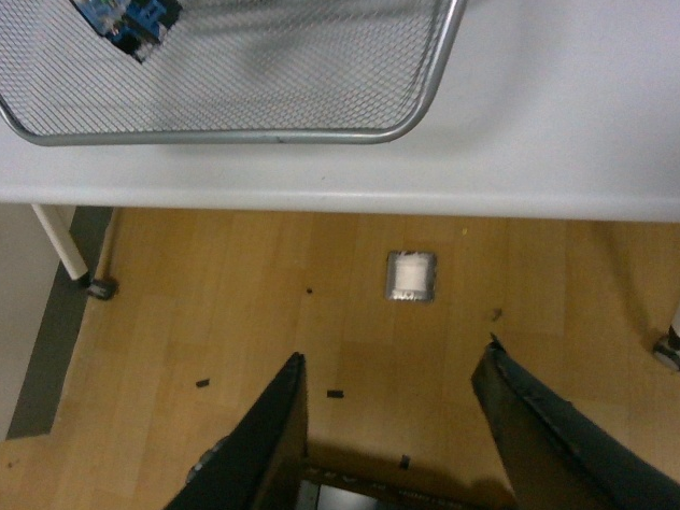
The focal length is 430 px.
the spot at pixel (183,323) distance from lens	1.21 m.
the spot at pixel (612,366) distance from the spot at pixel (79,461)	1.39 m.
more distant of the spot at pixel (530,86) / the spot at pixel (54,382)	The spot at pixel (54,382).
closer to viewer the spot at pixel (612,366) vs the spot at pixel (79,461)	The spot at pixel (612,366).
